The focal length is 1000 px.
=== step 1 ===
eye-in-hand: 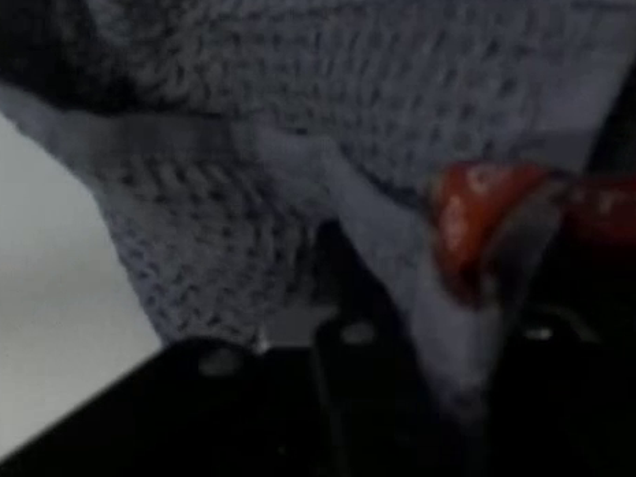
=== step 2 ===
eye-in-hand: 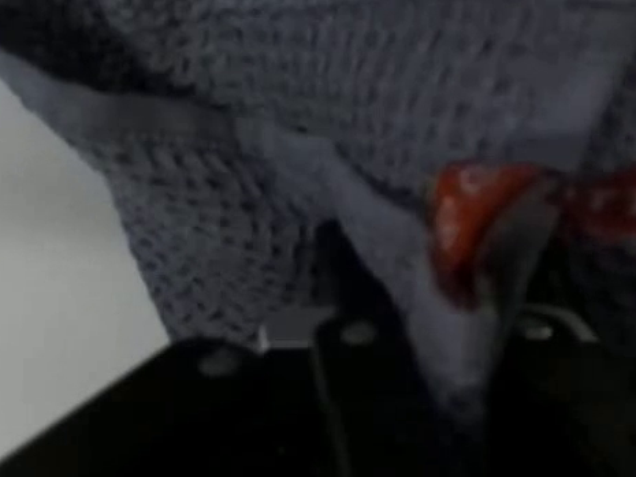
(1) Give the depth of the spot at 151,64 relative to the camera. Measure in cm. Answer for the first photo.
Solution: about 16.1 centimetres
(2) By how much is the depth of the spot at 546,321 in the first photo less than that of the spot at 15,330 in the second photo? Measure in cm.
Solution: 15.5 centimetres
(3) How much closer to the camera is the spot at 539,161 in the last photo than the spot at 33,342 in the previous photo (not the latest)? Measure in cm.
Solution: 8.2 centimetres
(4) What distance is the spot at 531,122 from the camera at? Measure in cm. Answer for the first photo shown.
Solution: about 14.4 centimetres
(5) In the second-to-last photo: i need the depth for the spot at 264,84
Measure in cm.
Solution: about 15.7 centimetres
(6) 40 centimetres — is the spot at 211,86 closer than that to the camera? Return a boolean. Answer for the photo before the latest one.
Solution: true
